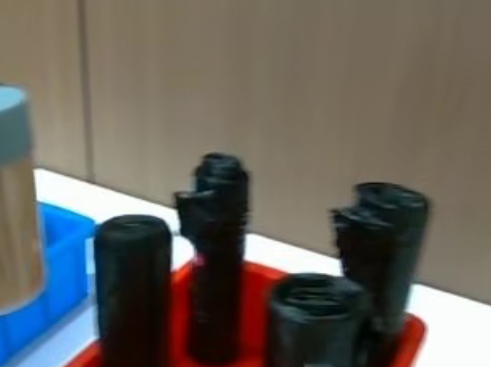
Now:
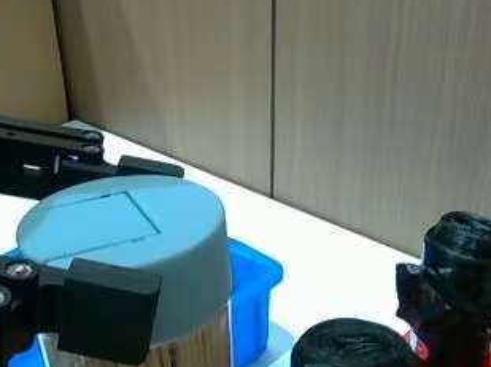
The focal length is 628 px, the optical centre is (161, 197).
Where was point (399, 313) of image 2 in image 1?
[181, 232]
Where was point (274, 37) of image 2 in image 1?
[84, 41]
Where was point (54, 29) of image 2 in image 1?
out of view
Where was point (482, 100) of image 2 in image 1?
[245, 86]
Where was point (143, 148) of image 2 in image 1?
out of view
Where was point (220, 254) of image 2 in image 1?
[23, 119]
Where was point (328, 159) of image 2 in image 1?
[135, 144]
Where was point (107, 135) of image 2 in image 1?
out of view
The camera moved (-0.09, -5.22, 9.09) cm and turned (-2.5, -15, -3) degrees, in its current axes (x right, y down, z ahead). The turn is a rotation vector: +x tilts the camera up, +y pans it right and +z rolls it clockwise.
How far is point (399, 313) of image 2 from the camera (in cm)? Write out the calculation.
Match in image 1: (181, 232)
Lens distortion: small
With the camera's turn undone = (181, 232) rotated by (2.5, 15, 3) degrees = (349, 211)
Parallax in y = 211 - 313 = -102 px
Pixels from centre = 211 - 197 = 14 px
Depth = (focal length * move down - pixels from centre * move ahead) / parallax = (628 * (-5.22) - 14 * 9.09) / (-102) = (-3278.16 - 127.26) / (-102) = -3405.42 / (-102) = 33.4 cm
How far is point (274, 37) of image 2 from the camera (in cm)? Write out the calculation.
Match in image 1: (84, 41)
Lens distortion: small
With the camera's turn undone = (84, 41) rotated by (2.5, 15, 3) degrees = (259, 11)
Parallax in y = 11 - 37 = -26 px
Pixels from centre = 11 - 197 = -186 px
Depth = (focal length * move down - pixels from centre * move ahead) / parallax = (628 * (-5.22) - (-186) * 9.09) / (-26) = (-3278.16 - (-1690.74)) / (-26) = -1587.42 / (-26) = 61.1 cm
